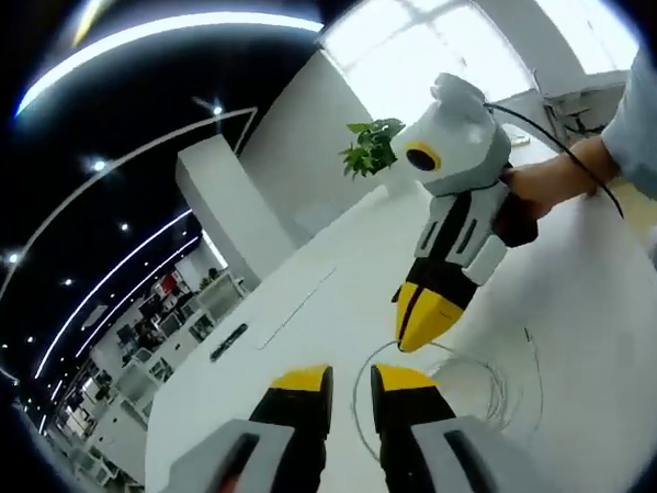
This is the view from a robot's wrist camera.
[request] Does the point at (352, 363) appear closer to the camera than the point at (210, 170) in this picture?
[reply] Yes.
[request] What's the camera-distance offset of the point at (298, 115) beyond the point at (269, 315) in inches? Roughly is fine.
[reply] About 79 inches.
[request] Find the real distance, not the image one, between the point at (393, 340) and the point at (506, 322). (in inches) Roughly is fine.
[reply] About 5 inches.
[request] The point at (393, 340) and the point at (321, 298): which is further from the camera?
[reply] The point at (321, 298).
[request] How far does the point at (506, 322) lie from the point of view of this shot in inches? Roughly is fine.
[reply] About 6 inches.
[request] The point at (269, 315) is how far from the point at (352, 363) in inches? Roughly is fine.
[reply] About 15 inches.
